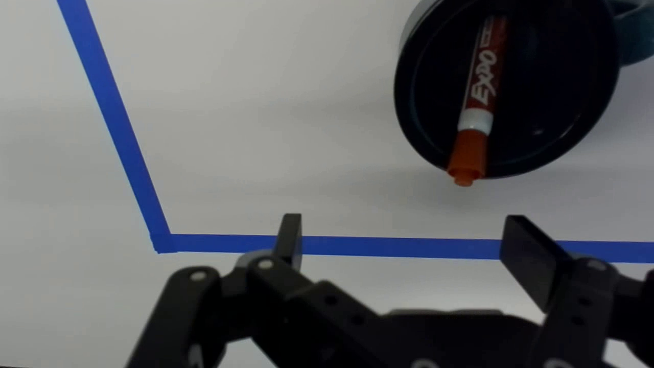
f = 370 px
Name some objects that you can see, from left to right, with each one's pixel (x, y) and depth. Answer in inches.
blue tape: [76, 14]; 11.1 in
blue tape: [462, 249]; 13.9 in
orange Expo marker: [467, 163]; 7.4 in
dark blue mug: [565, 58]; 7.6 in

